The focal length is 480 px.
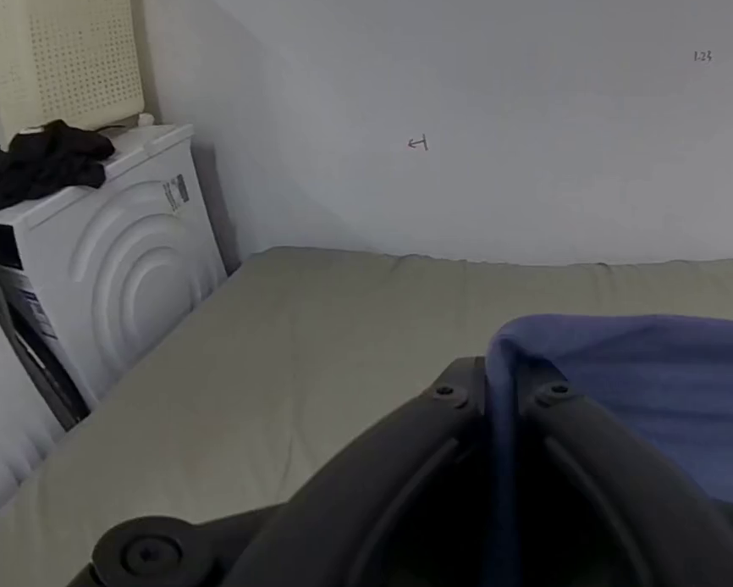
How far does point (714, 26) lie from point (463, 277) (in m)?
0.783

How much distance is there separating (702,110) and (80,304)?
1.391 m

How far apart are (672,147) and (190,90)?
4.228 feet

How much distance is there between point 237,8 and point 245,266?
66.0cm

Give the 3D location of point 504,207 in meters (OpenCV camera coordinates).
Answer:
(0.326, -0.201, 1.095)

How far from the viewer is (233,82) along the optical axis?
3.945 ft

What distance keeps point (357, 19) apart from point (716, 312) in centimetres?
100.7

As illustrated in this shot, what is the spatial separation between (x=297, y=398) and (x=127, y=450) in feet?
1.046

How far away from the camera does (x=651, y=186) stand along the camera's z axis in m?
0.927

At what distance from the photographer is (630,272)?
3.147 feet

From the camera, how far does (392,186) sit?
1.181 metres

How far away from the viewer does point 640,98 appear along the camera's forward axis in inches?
32.64

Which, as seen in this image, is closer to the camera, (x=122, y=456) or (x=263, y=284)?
(x=122, y=456)

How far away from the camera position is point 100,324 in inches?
39.55

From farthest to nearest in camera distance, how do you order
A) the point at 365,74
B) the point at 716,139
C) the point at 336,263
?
the point at 336,263, the point at 365,74, the point at 716,139

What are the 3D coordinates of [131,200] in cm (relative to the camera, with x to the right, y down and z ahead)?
(-55.7, -17.9, 105.6)

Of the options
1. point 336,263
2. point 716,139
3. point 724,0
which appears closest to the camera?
point 724,0

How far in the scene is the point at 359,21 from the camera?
97.6cm

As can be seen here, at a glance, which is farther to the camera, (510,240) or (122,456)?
(510,240)

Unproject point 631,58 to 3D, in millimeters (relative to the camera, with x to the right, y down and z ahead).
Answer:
(535, -467, 791)

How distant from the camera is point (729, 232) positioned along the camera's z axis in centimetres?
91.1

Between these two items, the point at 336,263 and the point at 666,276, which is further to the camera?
the point at 336,263

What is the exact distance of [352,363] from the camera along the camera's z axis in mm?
890
